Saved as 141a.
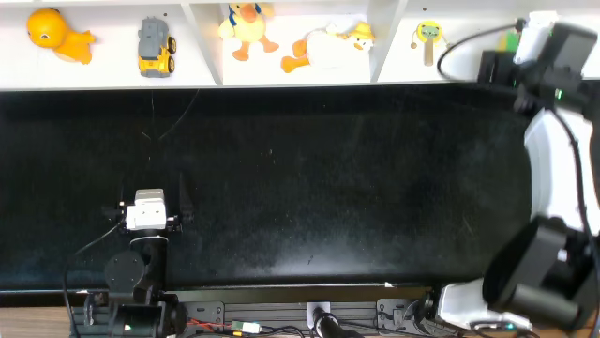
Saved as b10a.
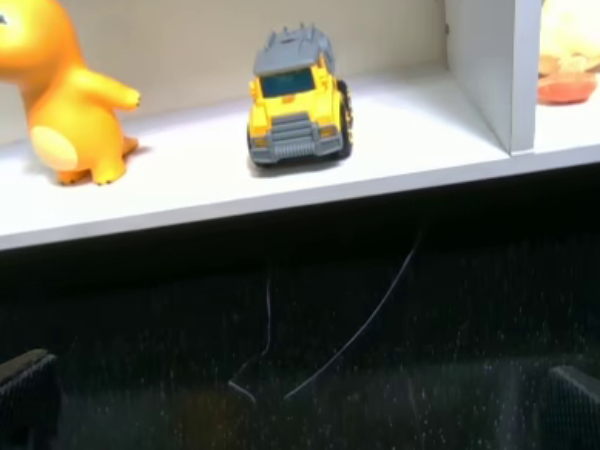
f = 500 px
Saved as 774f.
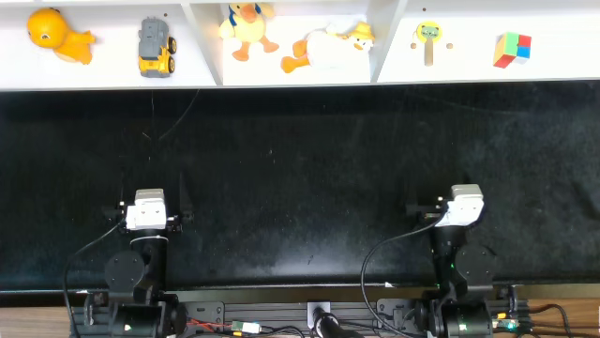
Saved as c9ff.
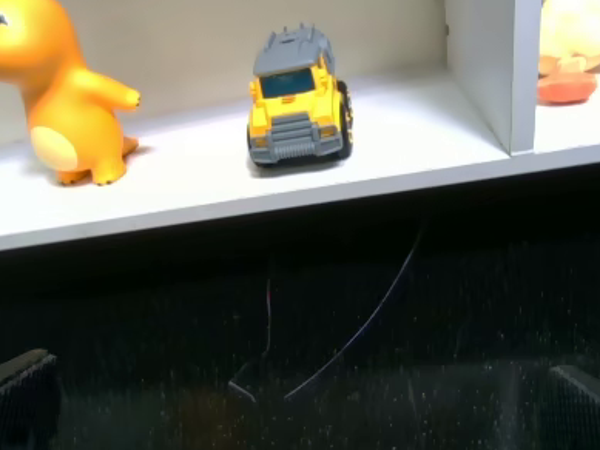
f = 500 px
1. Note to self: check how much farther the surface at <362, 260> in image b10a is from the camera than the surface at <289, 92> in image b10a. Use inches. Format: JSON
{"answer_in": 3.0}
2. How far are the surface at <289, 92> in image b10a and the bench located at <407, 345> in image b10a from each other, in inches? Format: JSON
{"answer_in": 6.6}
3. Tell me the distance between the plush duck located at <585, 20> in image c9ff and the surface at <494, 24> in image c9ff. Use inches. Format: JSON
{"answer_in": 3.4}
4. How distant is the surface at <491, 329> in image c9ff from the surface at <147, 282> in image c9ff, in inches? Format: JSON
{"answer_in": 10.4}
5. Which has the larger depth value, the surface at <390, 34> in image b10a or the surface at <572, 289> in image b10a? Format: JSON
{"answer": "surface at <390, 34> in image b10a"}
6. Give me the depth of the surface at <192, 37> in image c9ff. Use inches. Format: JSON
{"answer_in": 17.6}
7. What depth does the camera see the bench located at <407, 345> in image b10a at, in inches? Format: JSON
{"answer_in": 11.8}
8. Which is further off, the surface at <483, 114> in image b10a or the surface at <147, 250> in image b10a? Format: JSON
{"answer": "surface at <147, 250> in image b10a"}
